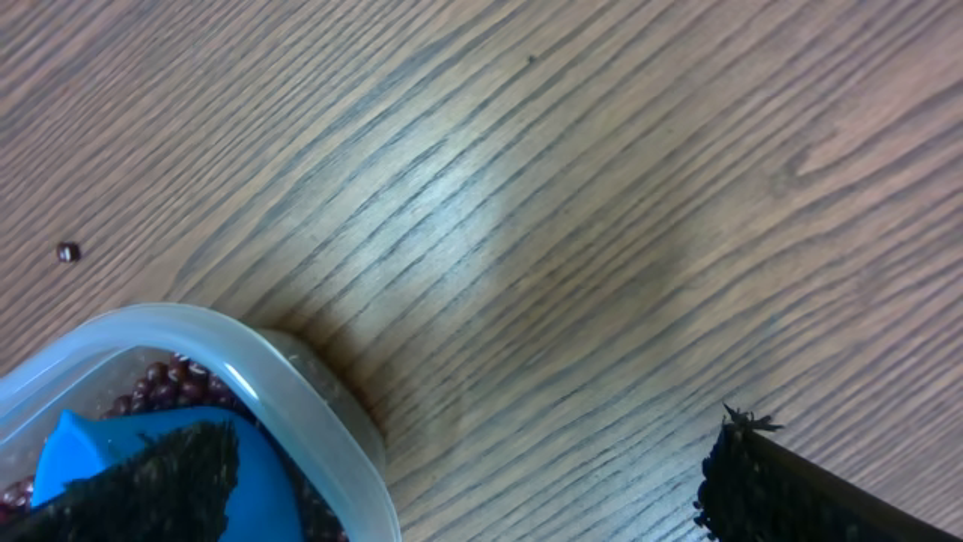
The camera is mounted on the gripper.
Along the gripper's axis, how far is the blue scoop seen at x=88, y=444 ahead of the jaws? roughly 2.1 cm
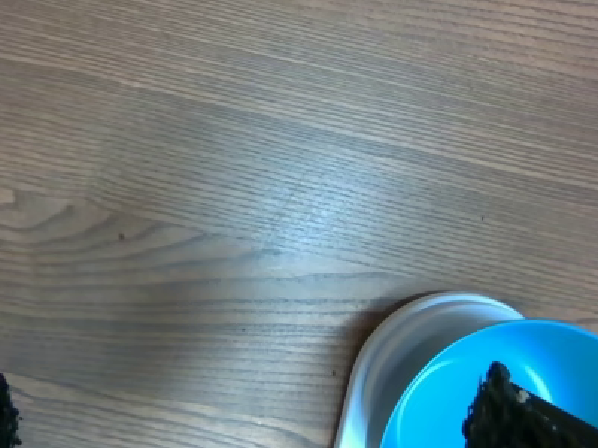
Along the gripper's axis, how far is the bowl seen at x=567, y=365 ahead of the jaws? roughly 16.0 cm
